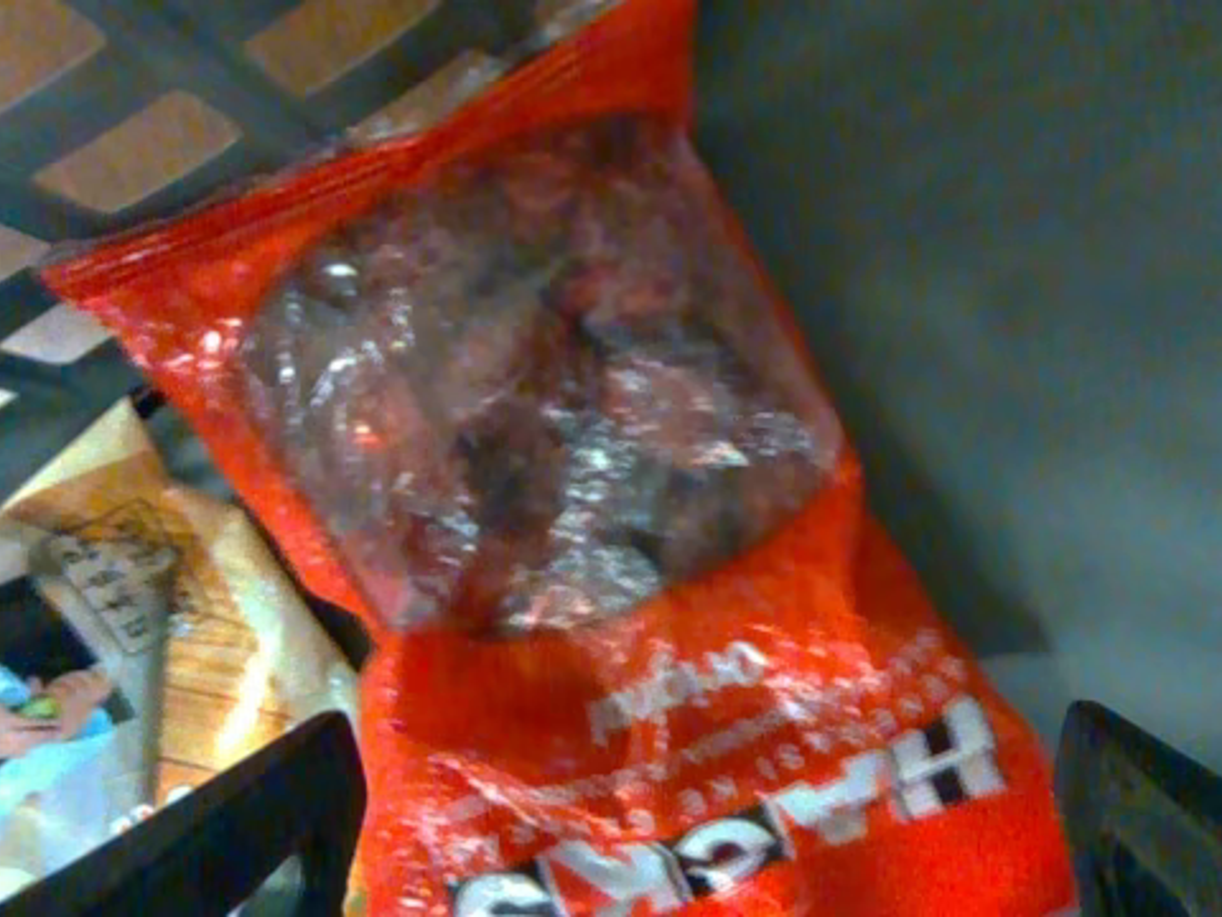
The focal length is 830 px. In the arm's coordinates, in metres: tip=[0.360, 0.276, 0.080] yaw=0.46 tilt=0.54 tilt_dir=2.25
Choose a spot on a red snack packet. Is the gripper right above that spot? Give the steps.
Red snack packet: at (739, 747)
Where the gripper would land: (732, 703)
Gap right in the image: about 0.000 m
Gap up in the image: about -0.006 m
Image right, in the arm's axes = (cos(yaw), sin(yaw)) = (cos(0.46), sin(0.46)) = (0.896, 0.444)
Image up, in the arm's axes = (-sin(yaw), cos(yaw)) = (-0.444, 0.896)
Move = gap right * image right + gap up * image up = 0.000 * (0.896, 0.444) + (-0.006) * (-0.444, 0.896) = (0.003, -0.005) m
New position = tip + move = (0.360, 0.276) + (0.003, -0.005) = (0.363, 0.271) m
Length of the move = sqrt(0.003^2 + (-0.005)^2) = 0.006 m
Lined up (within 0.02 m)? 0.006 < 0.02, so yes
